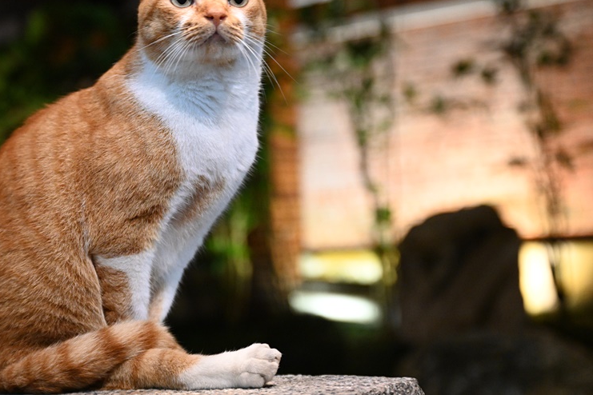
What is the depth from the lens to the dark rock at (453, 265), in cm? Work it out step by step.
Edges: (460, 209), (460, 334)
True size parallel to the image plane: about 20.7 cm
Apparent size = 334 - 209 = 125 px
Focal length: about 1110 px
Distance from the camera = focal length * true size / apparent size = 1110 * 20.7 / 125 = 183.8 cm
